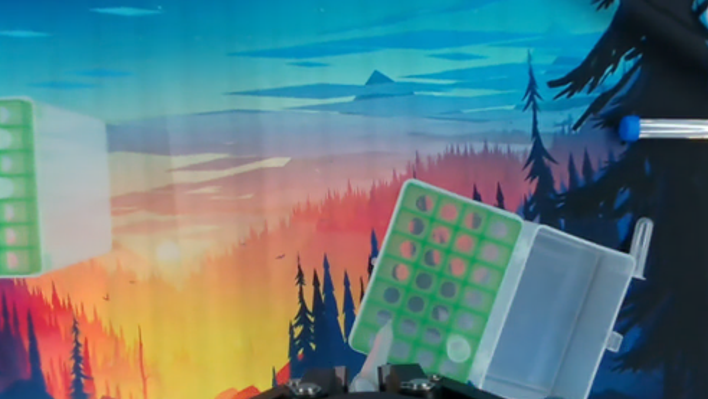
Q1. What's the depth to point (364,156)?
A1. 58.2 centimeters

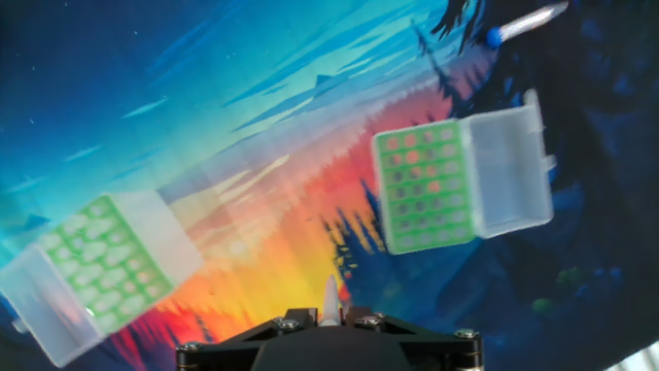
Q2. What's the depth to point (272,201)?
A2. 61.2 centimeters

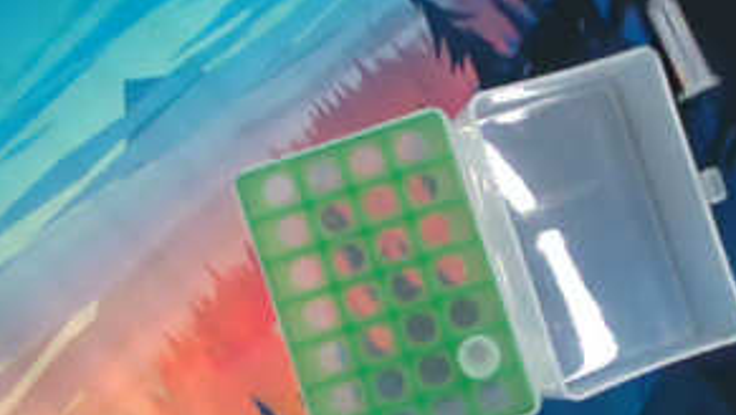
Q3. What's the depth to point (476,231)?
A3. 43.5 centimeters

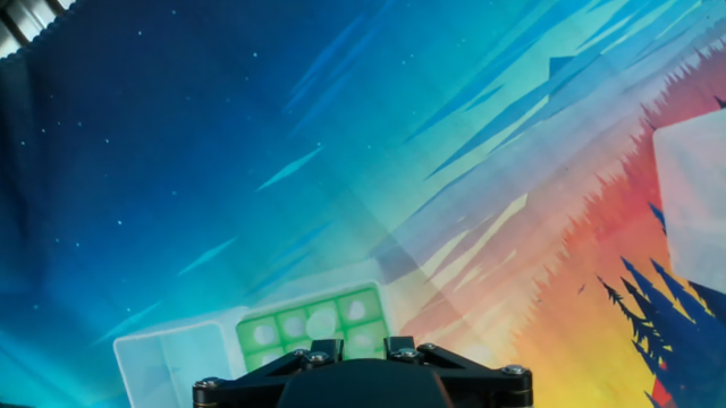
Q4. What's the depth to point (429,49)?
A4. 41.6 centimeters

